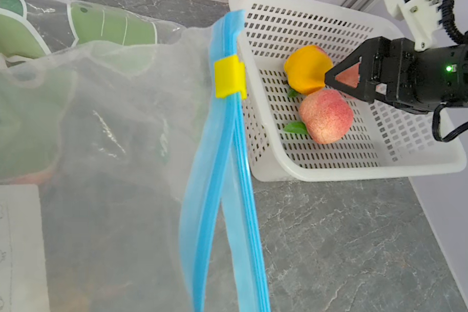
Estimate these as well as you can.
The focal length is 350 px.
Question: depth from camera for the fruit at (324, 110)
Answer: 484 mm

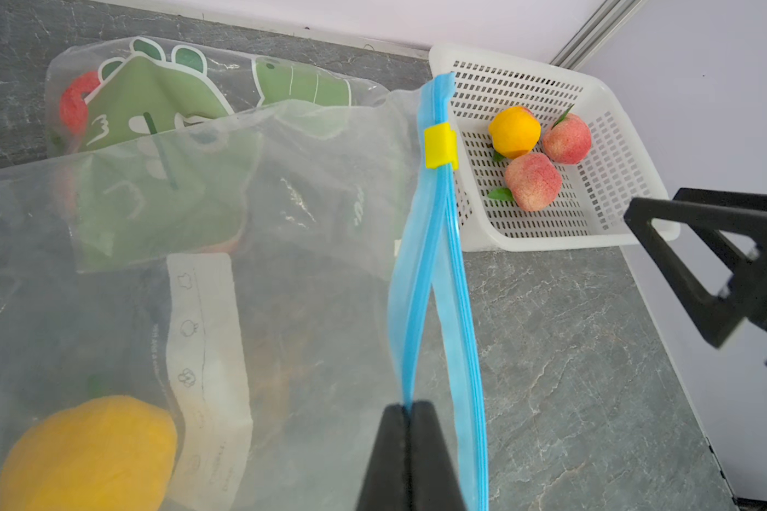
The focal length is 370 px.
Question: depth from camera for the fruit at (512, 128)
Answer: 523 mm

